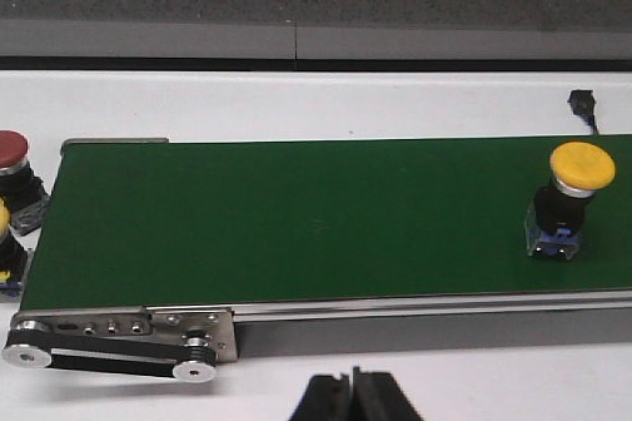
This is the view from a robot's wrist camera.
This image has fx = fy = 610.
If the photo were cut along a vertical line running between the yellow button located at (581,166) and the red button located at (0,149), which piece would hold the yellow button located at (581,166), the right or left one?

right

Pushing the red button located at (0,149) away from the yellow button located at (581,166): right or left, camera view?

left

